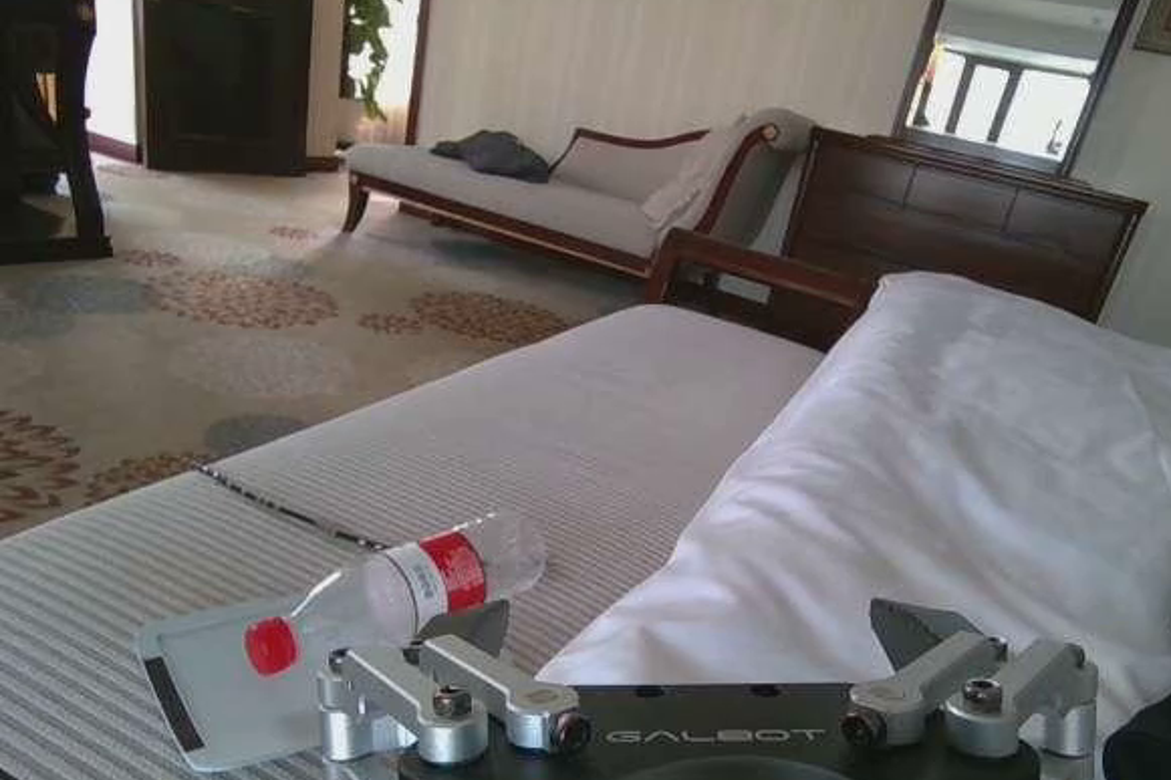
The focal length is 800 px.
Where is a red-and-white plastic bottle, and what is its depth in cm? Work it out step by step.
Position in the image: (373, 603)
Edges: (251, 660), (539, 534)
Span in the image = sqrt((539 - 251)**2 + (660 - 534)**2) = 314 px
Actual span ~ 22.1 cm
Distance = focal length * actual span / span in the image = 800 * 22.1 / 314 = 56.3 cm
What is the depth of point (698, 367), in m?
1.301
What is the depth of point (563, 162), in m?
3.695
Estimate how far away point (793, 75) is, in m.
3.324
